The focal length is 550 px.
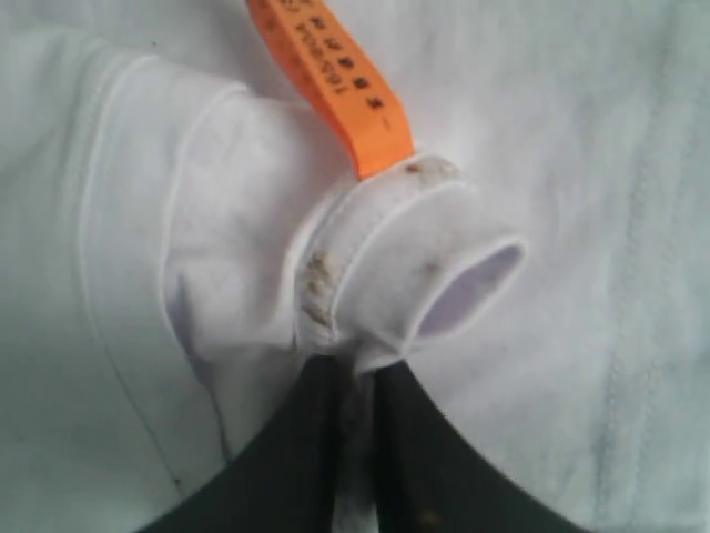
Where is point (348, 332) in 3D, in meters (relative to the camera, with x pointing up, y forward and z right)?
(-0.018, 0.114, -0.001)

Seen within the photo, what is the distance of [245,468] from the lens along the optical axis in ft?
0.246

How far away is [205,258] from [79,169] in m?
0.034

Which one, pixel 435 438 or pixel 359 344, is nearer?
pixel 435 438

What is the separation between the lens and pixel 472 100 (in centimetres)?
14.3

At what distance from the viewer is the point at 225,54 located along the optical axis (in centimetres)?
14.4

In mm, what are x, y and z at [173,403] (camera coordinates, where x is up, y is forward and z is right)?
(-36, 124, -40)

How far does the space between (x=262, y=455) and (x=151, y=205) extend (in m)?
0.066

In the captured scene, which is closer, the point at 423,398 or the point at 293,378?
the point at 423,398

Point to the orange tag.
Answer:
[334,78]

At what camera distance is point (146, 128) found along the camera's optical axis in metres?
0.124

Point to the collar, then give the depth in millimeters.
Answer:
[388,255], 115 millimeters

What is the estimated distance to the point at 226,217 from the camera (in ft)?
0.409

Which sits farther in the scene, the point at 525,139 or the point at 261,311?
the point at 525,139

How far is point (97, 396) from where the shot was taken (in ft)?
0.410

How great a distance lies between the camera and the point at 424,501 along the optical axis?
0.221ft

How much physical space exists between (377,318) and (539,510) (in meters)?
0.053

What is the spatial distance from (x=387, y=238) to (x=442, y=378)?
0.131ft

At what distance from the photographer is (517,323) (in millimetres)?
134
